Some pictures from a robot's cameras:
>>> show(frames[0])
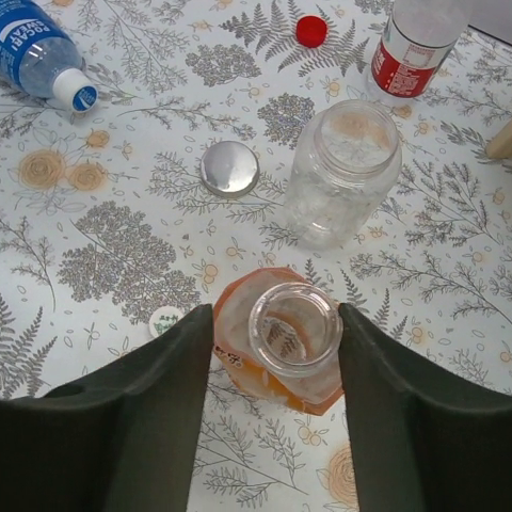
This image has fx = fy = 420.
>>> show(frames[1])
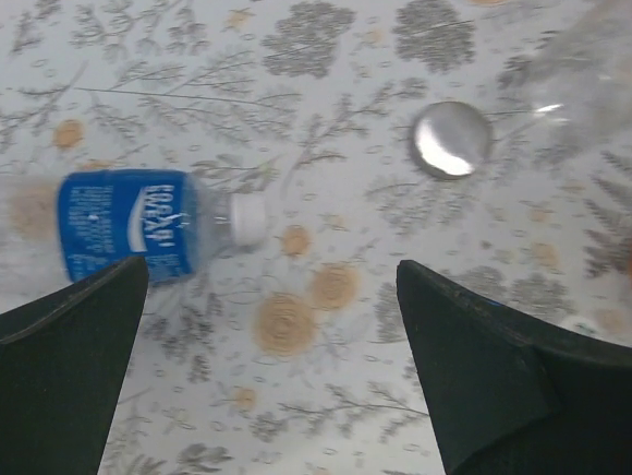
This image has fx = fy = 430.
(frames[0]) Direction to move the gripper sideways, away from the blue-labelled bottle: right.
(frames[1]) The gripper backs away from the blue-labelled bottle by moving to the right.
